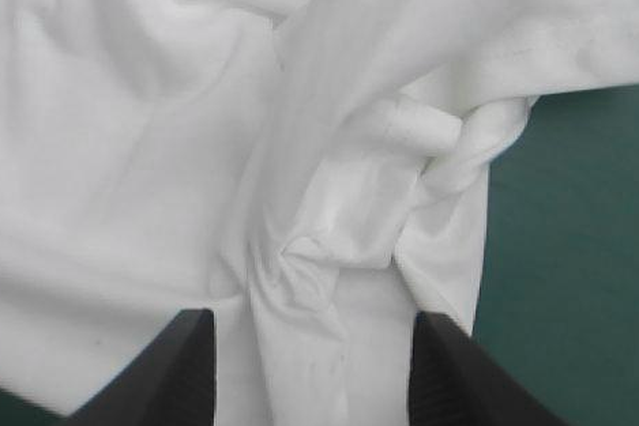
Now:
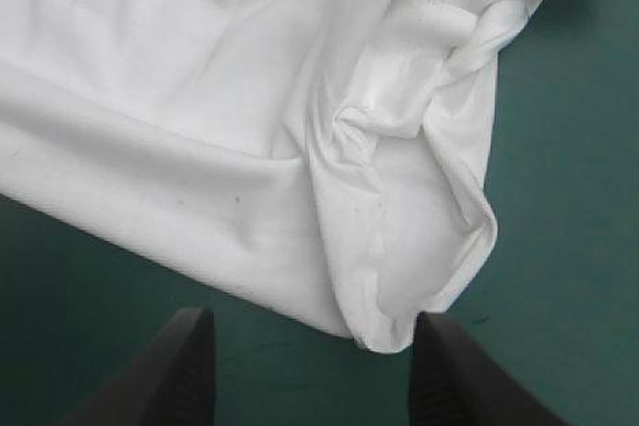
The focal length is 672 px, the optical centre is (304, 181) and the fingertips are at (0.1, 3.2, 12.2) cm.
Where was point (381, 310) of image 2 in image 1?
out of view
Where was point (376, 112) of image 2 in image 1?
[335, 240]
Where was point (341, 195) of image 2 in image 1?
[292, 349]
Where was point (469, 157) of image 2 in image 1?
[453, 292]
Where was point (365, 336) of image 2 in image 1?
out of view
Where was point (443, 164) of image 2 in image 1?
[420, 303]
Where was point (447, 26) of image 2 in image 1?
[422, 137]
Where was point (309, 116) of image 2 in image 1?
[250, 249]
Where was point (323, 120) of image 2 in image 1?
[266, 257]
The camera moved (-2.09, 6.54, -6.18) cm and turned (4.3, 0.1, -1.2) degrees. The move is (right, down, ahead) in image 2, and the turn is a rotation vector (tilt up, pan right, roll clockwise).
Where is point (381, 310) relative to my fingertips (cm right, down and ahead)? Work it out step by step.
Match in image 1: out of view, so can't triangulate
Depth by eye ≈ 27.5 cm
Right of the camera = (x − centre x) × depth ÷ focal length = (381 − 304) × 27.5 ÷ 672 = 3.2 cm
Down from the camera = (y − centre y) × depth ÷ focal length = (310 − 181) × 27.5 ÷ 672 = 5.3 cm
From the fingertips = (right, down, depth) − fingertips = (3.2, 5.3, 27.5) − (0.1, 3.2, 12.2) = (3.1, 2.1, 15.3) cm
Between the fingers? no
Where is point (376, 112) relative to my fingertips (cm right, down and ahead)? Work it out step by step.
Match in image 1: (335, 240)
Lens distortion: small
With the camera's turn undone = (335, 240) rotated by (-4.3, -0.1, 1.2) degrees = (332, 292)
Parallax in y = 292 − 112 = 180 px
Pixels from centre = 292 − 181 = 111 px
Depth = (focal length × move down − pixels from centre × move ahead) ÷ parallax = (672 × 6.54 − 111 × (-6.18)) ÷ 180 = (4394.88 − (-685.98)) ÷ 180 = 5080.86 ÷ 180 = 28.2 cm
Right of the camera = (x − centre x) × depth ÷ focal length = (376 − 304) × 28.2 ÷ 672 = 3.0 cm
Down from the camera = (y − centre y) × depth ÷ focal length = (112 − 181) × 28.2 ÷ 672 = -2.9 cm
From the fingertips = (right, down, depth) − fingertips = (3.0, -2.9, 28.2) − (0.1, 3.2, 12.2) = (2.9, -6.1, 16.0) cm
Between the fingers? no
